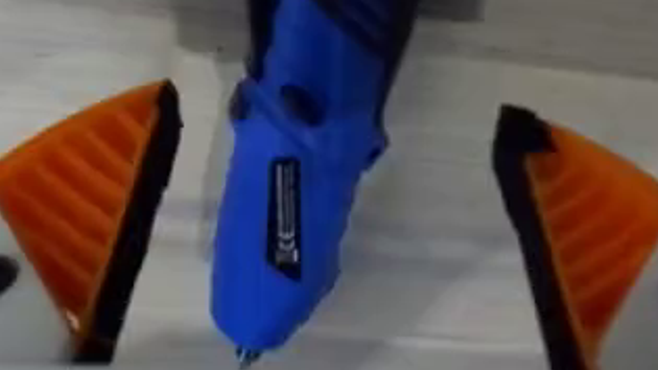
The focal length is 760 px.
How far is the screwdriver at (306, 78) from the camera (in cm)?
24.8
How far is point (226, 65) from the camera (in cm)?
28.2
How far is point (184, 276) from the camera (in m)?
0.327
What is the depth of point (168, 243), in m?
0.319
